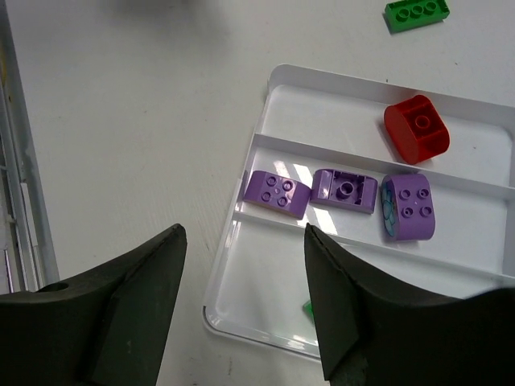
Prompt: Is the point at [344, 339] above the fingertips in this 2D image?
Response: No.

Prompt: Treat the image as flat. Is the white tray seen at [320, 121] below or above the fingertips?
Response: In the image, the white tray seen at [320, 121] is above the fingertips.

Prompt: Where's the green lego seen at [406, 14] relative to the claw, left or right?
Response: Looks like right.

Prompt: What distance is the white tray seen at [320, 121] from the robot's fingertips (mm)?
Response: 230mm away.

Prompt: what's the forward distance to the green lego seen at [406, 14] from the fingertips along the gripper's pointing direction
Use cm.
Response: Around 31.2cm to go.

